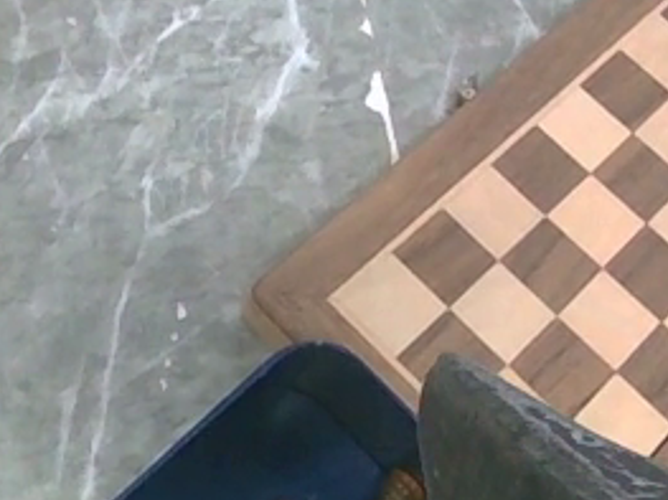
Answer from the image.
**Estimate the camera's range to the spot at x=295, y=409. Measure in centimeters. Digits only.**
41.8

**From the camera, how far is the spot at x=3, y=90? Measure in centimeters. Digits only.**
44.3

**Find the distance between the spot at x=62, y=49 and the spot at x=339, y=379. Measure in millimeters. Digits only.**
189

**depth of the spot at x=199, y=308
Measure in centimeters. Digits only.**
42.8

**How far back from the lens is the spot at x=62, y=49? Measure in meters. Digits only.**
0.458

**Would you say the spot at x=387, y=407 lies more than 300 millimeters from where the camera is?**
yes

